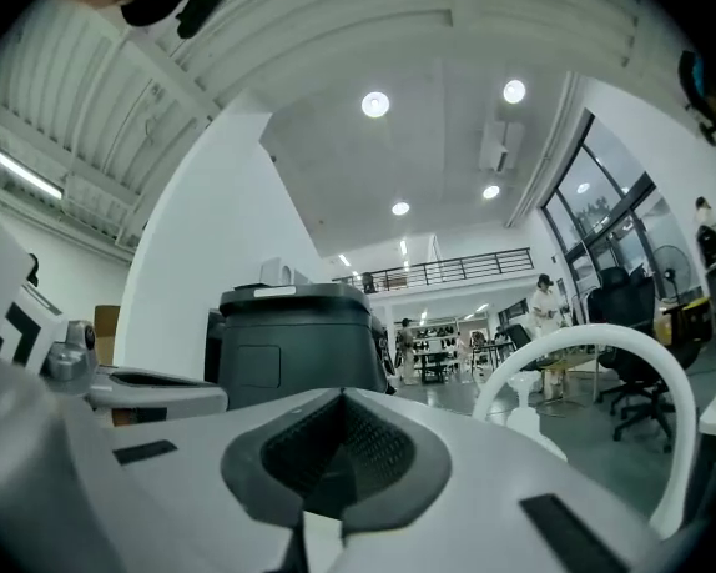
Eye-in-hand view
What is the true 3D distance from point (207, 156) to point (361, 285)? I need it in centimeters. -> 558.2 centimeters
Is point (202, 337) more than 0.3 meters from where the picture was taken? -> Yes
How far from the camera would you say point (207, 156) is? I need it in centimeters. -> 51.8 centimeters
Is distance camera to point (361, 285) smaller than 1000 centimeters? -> Yes
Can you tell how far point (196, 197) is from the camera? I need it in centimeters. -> 48.4 centimeters
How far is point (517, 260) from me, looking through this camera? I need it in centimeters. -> 458.1 centimeters
